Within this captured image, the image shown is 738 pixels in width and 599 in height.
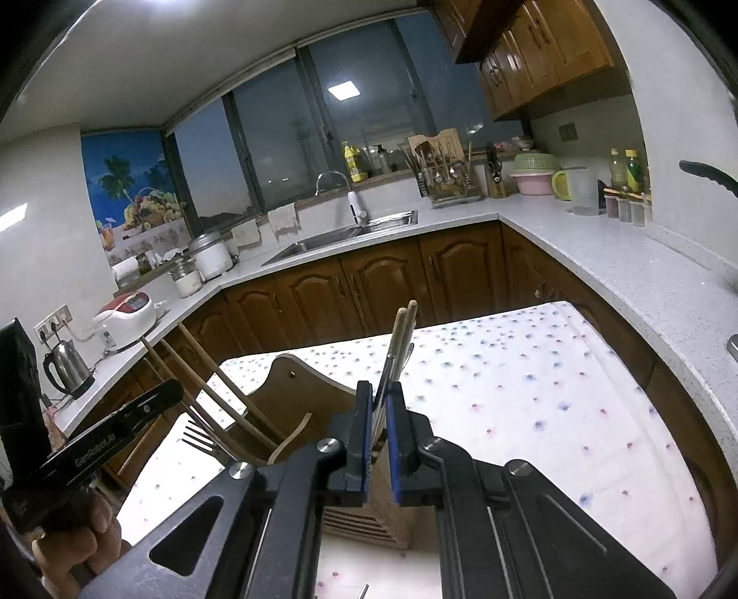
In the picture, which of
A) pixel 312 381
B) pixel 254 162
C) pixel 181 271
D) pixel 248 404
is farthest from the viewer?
pixel 254 162

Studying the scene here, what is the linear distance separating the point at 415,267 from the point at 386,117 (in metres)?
1.11

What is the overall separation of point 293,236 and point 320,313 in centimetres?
69.7

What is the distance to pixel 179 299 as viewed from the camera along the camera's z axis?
1422 millimetres

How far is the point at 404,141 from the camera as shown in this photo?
155.4 centimetres

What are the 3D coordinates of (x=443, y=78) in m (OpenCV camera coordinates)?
(0.434, -1.526, 1.307)

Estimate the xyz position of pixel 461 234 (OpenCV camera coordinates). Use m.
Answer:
(0.356, -0.342, 1.114)

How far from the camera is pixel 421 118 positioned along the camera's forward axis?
146.8 cm

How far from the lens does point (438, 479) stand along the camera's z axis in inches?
2.55

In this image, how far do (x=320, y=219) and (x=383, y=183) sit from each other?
45.7 cm

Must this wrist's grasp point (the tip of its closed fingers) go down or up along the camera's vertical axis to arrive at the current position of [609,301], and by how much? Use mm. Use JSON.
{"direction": "up", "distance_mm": 62}

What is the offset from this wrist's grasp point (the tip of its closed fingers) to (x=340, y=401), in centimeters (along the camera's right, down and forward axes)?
(-2.6, 2.5, 6.8)

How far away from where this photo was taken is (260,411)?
0.776ft

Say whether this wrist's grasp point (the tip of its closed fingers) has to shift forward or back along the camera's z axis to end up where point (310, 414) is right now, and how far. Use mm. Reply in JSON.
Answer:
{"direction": "forward", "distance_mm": 82}

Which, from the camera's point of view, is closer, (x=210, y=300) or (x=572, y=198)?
(x=572, y=198)

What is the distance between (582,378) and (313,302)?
48.06 inches

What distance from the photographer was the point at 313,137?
1618 mm

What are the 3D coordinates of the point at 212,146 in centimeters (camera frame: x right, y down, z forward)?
(-128.4, -134.6, 167.8)

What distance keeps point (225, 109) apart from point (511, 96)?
1978 mm

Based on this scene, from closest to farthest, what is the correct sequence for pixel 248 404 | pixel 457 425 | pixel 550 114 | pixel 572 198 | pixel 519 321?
pixel 248 404, pixel 457 425, pixel 519 321, pixel 572 198, pixel 550 114

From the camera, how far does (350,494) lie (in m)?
0.06

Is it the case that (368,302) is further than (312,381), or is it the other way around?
(368,302)

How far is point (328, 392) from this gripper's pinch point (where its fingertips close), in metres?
0.08

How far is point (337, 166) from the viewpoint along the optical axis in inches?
66.03

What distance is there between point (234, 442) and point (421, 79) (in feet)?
6.67

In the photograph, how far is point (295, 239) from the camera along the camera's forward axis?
178.3 centimetres
